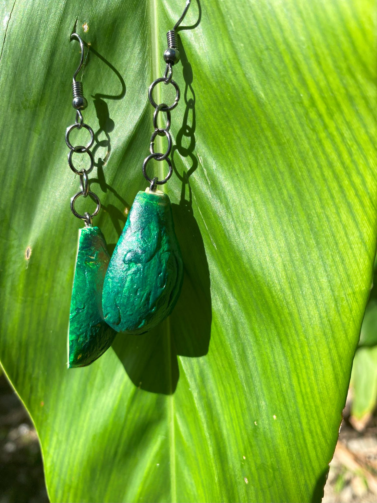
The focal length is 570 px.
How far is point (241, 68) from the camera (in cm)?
12.0
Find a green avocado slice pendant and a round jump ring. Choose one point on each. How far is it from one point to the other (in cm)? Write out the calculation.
Green avocado slice pendant: at (143, 267), depth: about 12.0 cm
Round jump ring: at (156, 157), depth: about 12.7 cm
Difference in the image plane: about 2.5 cm
Depth difference = 12.7 - 12.0 = 0.7 cm
Distance = sqrt(difference in the image plane^2 + depth difference^2) = sqrt(2.5^2 + 0.7^2) = 2.6 cm
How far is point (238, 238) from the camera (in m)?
0.126
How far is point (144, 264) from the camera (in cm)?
12.0
